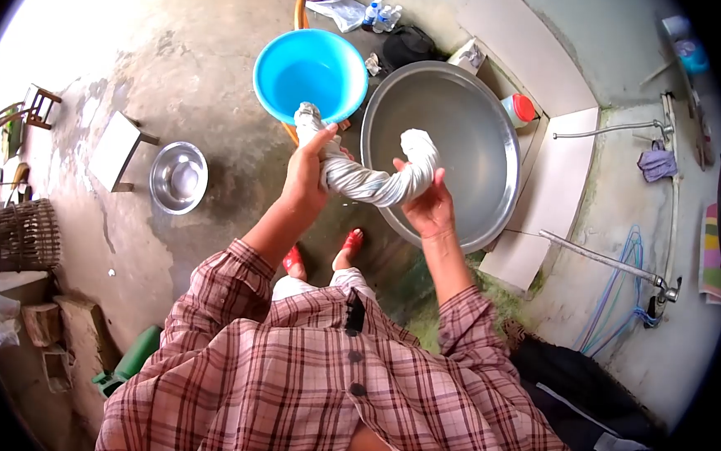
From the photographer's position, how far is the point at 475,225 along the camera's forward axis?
893 millimetres

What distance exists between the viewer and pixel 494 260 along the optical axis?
104.0 centimetres

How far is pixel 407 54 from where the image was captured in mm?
1097

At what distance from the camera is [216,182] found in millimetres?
1125

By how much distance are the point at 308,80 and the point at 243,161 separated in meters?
0.581

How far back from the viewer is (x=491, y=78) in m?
1.051

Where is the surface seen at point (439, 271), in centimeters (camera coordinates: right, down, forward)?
(12.9, 7.5, 40.0)

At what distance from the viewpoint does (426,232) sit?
0.415 meters

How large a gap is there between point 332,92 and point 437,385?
0.861m

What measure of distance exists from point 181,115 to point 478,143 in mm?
1473

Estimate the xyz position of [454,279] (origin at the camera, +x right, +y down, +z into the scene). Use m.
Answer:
(0.153, 0.089, 0.387)

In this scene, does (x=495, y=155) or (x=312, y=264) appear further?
(x=312, y=264)

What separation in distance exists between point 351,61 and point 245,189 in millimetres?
816

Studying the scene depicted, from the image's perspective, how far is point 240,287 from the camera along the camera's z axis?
0.943ft

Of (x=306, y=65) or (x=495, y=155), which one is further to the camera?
(x=495, y=155)

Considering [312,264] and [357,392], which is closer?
[357,392]

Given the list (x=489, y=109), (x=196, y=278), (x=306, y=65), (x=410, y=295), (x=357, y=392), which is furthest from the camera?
(x=410, y=295)

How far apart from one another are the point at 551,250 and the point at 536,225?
16.3cm

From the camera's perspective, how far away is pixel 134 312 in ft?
3.398

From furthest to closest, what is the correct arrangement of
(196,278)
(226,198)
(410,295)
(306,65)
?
(410,295), (226,198), (306,65), (196,278)

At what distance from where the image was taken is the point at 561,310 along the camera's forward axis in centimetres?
63.9

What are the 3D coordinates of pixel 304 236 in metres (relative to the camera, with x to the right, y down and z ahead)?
(-0.278, 0.054, 1.257)

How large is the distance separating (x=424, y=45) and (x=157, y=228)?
174.9cm
